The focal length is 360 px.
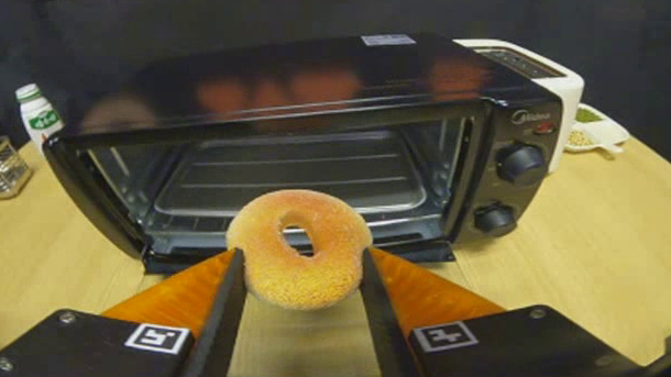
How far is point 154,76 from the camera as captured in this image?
304 millimetres

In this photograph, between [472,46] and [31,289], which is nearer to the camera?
[31,289]

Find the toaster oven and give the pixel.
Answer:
[305,152]

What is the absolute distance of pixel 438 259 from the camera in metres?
0.32

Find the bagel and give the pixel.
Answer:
(299, 246)

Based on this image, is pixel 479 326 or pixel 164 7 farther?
pixel 164 7

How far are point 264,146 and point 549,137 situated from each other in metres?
0.31

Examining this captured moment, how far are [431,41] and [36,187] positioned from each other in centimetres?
65.9

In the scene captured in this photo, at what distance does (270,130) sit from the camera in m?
0.21

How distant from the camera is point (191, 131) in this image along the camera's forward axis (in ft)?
0.67

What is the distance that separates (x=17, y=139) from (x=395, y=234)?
3.765 feet

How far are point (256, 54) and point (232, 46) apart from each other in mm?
420

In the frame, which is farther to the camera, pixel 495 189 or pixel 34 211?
pixel 34 211

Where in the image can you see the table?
(613, 237)

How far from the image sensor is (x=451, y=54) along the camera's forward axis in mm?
303

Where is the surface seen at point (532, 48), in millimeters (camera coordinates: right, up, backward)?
(488, 358, -708)

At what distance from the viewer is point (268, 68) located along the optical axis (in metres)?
0.29

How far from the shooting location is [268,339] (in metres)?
0.28

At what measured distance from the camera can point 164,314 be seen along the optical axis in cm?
10.0

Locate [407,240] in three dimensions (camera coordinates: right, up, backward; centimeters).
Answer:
(6.6, -5.6, -32.5)
